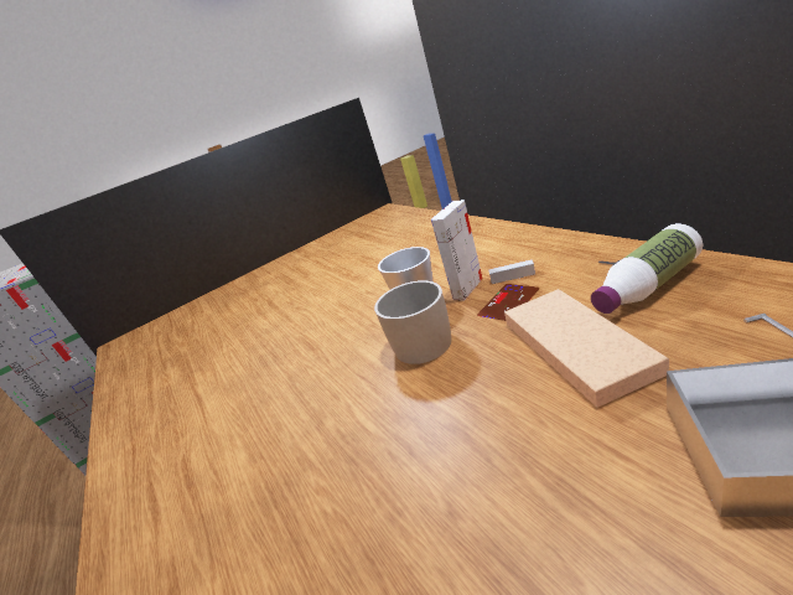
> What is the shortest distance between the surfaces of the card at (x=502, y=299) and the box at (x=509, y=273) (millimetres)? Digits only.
9
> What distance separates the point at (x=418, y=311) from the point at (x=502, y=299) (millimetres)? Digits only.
122
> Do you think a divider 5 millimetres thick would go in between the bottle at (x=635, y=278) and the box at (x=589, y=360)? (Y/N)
Y
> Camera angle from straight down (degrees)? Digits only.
63
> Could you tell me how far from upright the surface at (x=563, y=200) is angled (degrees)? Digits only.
0
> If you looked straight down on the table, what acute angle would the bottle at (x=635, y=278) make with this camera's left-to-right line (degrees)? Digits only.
33
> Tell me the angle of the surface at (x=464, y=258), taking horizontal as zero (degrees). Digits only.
90
